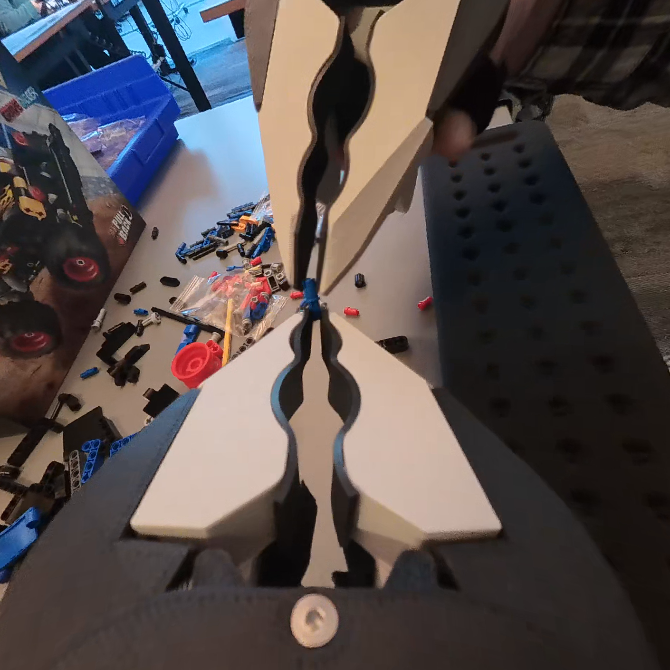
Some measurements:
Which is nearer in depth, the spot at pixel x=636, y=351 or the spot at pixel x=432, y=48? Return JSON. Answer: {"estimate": "spot at pixel x=432, y=48"}
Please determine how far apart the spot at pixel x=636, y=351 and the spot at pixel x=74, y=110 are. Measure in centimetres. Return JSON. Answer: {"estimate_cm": 74.3}
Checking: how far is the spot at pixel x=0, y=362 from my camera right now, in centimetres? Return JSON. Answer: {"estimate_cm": 27.5}
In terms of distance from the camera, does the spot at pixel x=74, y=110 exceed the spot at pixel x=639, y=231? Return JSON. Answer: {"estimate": false}
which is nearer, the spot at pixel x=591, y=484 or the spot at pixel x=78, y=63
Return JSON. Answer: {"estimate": "spot at pixel x=591, y=484"}
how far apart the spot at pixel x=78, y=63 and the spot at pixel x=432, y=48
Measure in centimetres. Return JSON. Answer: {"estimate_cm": 302.6}
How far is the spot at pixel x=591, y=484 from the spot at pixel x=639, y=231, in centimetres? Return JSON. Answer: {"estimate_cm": 128.6}
